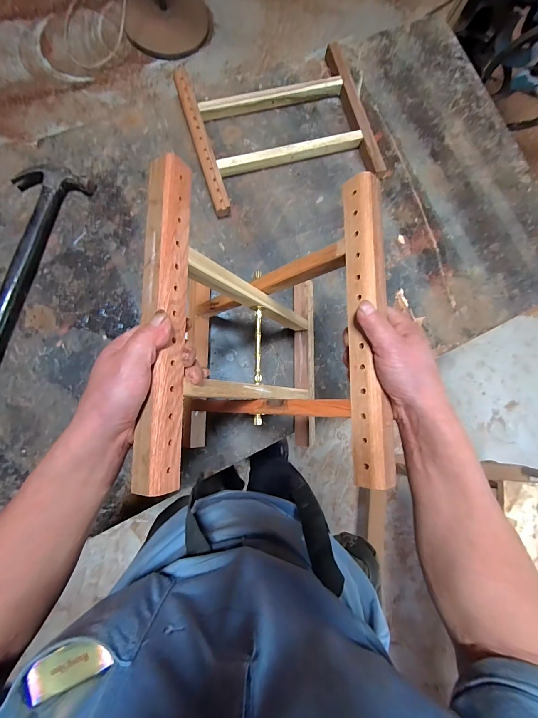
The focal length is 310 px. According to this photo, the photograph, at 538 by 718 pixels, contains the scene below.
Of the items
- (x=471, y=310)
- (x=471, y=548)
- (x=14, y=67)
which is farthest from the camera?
(x=14, y=67)

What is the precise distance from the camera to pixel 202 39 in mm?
1444

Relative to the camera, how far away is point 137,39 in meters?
1.39

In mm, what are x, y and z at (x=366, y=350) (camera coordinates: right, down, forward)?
(98, -9, 311)

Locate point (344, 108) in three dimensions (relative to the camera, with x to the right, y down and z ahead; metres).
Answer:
(0.172, -0.573, 0.708)

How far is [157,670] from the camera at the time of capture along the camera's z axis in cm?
19.5

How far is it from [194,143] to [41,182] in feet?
1.01

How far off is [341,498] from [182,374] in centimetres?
117.1

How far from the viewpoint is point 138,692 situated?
0.18m

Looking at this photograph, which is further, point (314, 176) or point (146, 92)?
point (146, 92)

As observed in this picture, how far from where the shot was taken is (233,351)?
2.028 feet

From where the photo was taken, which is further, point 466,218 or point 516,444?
point 516,444

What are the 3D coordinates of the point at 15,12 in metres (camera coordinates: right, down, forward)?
(-1.095, -1.493, 1.333)

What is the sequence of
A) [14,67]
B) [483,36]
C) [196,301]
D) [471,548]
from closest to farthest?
[471,548], [196,301], [483,36], [14,67]

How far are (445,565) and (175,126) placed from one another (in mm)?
864

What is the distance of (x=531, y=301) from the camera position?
69.8 cm

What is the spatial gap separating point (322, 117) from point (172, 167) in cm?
57.3

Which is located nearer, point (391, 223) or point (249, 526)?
point (249, 526)

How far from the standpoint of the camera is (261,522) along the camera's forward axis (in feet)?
1.22

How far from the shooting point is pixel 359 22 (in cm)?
155.3

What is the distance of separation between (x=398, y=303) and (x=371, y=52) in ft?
2.01

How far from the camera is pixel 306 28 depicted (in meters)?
1.52

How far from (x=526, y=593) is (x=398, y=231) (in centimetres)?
64.8
